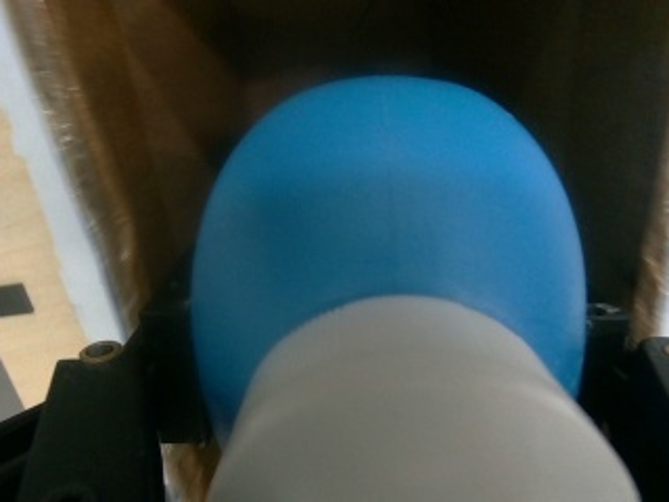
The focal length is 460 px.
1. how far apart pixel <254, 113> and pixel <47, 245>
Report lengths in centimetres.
15.8
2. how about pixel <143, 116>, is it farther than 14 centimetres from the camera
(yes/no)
no
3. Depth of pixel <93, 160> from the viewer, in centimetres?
7.5
